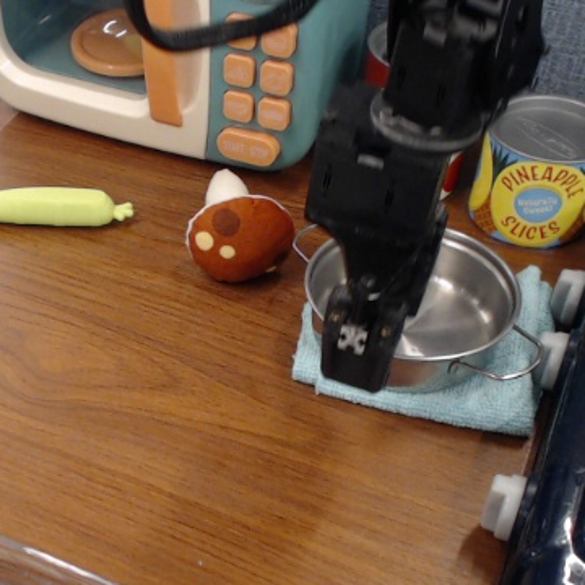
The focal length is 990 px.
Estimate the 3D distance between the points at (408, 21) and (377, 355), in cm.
12.0
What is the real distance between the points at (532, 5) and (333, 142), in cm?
7.9
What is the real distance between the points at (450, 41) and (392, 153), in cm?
4.5
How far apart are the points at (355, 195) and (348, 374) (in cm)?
7.4
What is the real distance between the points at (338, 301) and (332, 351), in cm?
3.3
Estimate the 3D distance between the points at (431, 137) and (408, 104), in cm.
1.4
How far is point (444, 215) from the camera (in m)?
0.42
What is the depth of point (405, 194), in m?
0.36
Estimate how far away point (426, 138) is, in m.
0.34
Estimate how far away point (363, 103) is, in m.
0.36
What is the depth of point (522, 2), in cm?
31.0
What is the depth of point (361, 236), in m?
0.38
